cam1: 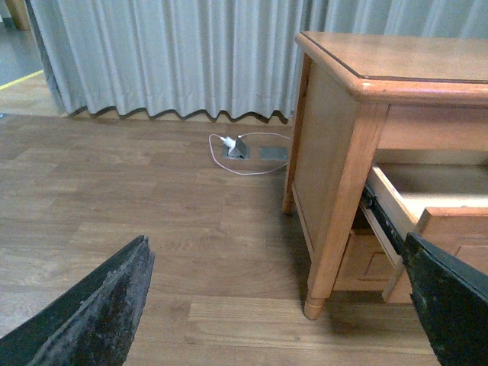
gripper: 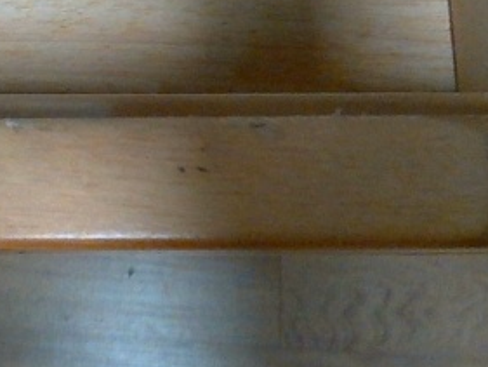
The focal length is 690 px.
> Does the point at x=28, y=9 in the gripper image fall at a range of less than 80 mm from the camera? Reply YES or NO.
NO.
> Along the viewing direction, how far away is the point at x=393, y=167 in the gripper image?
~89 mm.
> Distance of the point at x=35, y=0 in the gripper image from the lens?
~184 mm.
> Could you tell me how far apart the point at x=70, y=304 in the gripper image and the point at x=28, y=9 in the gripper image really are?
~310 mm.
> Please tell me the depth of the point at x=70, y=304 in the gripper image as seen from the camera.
~461 mm.
